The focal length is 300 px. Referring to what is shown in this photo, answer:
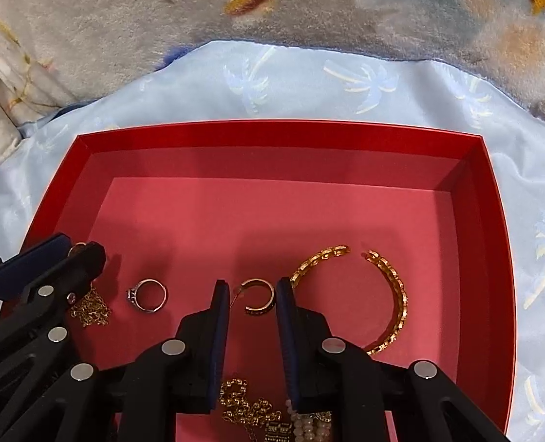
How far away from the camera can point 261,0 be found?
0.541 ft

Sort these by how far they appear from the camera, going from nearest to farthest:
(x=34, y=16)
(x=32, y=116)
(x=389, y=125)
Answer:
(x=389, y=125) → (x=34, y=16) → (x=32, y=116)

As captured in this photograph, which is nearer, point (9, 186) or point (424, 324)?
point (424, 324)

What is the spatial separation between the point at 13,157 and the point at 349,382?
1.390ft

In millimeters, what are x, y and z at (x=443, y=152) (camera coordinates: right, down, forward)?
(87, -34, 132)

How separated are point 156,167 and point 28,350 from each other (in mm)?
145

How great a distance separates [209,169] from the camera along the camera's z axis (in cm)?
18.1

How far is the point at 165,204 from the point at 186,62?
123mm

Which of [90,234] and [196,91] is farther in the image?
[196,91]

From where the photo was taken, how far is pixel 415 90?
168 mm

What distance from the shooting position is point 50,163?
0.241m

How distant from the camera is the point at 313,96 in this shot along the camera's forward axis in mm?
189

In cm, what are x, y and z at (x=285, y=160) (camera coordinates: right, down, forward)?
(0.7, -3.3, 16.2)

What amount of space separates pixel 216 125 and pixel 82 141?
0.102 metres

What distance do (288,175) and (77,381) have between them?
14.7 centimetres

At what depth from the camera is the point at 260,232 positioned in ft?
0.543

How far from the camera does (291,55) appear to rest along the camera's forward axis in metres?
0.192

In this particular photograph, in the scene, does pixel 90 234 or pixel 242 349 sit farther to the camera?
pixel 90 234

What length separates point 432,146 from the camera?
13.1 cm

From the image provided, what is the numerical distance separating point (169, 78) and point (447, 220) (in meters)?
0.230

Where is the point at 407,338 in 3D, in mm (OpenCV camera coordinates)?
(66, 56, 127)

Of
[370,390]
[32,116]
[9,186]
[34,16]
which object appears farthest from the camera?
[32,116]

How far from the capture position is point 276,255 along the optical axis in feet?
0.518
